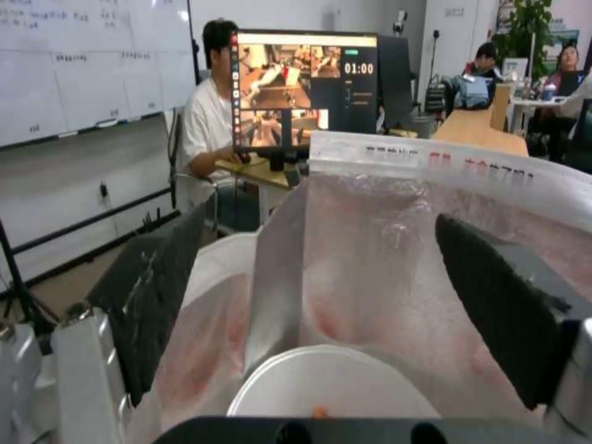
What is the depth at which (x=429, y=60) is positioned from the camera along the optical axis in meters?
5.267

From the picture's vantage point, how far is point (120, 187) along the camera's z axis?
8.810ft

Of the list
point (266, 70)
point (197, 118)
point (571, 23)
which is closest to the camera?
point (266, 70)

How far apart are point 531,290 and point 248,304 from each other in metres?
0.242

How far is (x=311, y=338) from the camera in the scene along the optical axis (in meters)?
0.365

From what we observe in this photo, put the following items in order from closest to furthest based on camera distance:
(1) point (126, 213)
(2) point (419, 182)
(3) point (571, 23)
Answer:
(2) point (419, 182)
(1) point (126, 213)
(3) point (571, 23)

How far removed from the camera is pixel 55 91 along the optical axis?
2.065 m

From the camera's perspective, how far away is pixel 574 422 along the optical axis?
2.71 inches

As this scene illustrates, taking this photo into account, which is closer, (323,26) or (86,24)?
(86,24)

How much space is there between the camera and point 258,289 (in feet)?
0.971

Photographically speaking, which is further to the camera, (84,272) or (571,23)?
(571,23)

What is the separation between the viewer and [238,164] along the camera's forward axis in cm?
155.9

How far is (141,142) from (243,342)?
290.6 cm

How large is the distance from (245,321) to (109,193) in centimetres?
282.7

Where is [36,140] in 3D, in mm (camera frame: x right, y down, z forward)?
(-1745, -416, 2000)

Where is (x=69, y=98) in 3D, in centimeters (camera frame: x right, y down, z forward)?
(-161.9, -67.2, 212.9)

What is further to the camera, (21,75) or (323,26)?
(323,26)

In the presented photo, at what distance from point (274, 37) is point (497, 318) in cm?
130.4

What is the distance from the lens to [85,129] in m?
2.228

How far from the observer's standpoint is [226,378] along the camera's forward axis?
11.39 inches

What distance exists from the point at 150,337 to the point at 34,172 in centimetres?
280.5

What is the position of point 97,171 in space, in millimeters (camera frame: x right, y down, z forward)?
(-1667, -326, 2507)

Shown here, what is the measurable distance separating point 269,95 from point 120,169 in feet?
6.645
